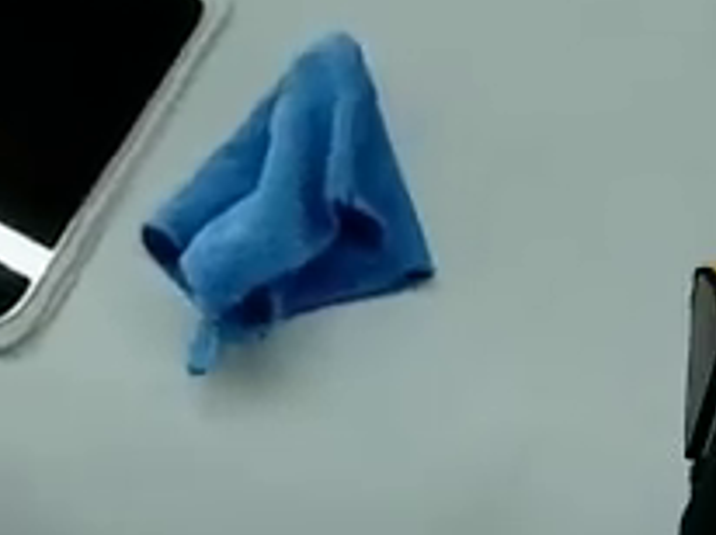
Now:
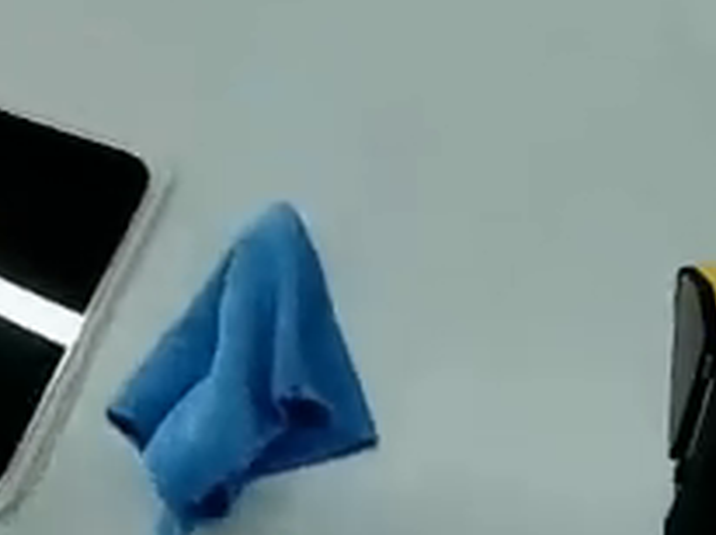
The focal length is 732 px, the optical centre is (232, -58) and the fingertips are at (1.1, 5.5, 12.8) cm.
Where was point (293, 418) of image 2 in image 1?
[345, 229]
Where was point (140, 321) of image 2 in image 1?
[186, 143]
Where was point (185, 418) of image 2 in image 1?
[230, 225]
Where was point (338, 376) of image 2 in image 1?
[393, 200]
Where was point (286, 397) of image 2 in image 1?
[340, 202]
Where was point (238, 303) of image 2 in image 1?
[292, 112]
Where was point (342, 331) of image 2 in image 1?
[397, 160]
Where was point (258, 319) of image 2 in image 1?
[312, 130]
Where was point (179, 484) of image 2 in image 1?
[219, 287]
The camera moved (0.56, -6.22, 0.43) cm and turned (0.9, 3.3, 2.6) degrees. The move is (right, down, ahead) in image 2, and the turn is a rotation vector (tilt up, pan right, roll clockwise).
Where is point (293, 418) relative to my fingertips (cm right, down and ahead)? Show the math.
In image 1: (345, 229)
Lens distortion: too large to triangulate
Depth by eye ~ 20.0 cm
Right of the camera ~ 2.0 cm
Down from the camera ~ 15.5 cm
From the fingertips = (right, down, depth) - fingertips = (2.0, 15.5, 20.0) - (1.1, 5.5, 12.8) = (0.9, 10.0, 7.2) cm
Between the fingers? no
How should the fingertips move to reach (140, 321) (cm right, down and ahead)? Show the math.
In image 1: (186, 143)
Lens distortion: too large to triangulate
Depth by eye ~ 23.9 cm
Right of the camera ~ -3.4 cm
Down from the camera ~ 13.8 cm
From the fingertips = (right, down, depth) - fingertips = (-3.4, 13.8, 23.9) - (1.1, 5.5, 12.8) = (-4.5, 8.3, 11.1) cm
Between the fingers? no
